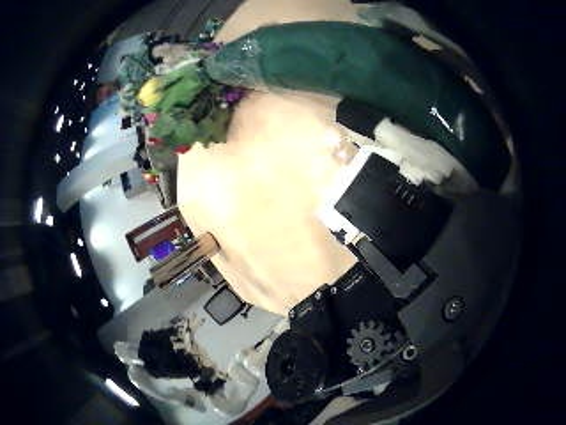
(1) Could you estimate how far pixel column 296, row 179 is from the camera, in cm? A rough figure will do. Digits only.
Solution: 19
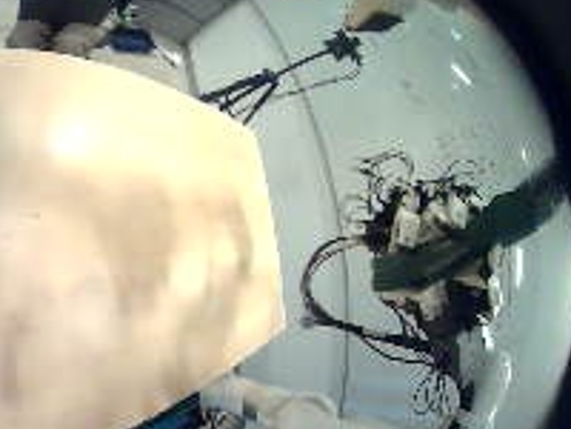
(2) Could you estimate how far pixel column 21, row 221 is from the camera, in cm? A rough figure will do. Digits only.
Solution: 14
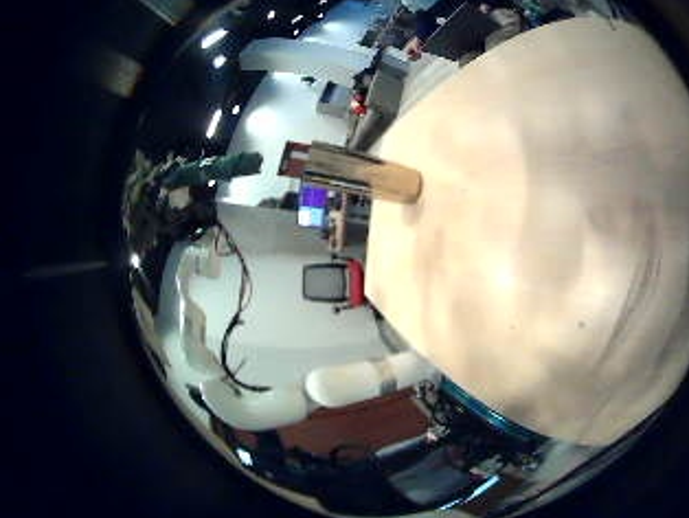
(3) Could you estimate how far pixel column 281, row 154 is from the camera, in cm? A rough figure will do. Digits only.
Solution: 333
